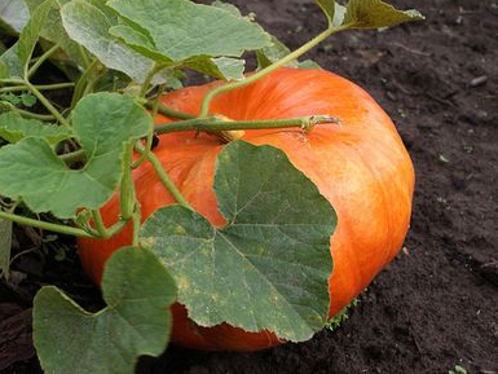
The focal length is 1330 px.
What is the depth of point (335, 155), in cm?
139.9
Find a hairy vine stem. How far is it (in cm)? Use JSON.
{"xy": [242, 124], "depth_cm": 136.0}
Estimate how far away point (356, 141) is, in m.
1.430
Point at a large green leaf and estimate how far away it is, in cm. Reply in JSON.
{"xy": [252, 247], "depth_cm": 124.3}
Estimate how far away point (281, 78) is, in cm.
153.2
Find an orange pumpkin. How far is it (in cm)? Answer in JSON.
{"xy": [320, 154], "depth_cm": 139.4}
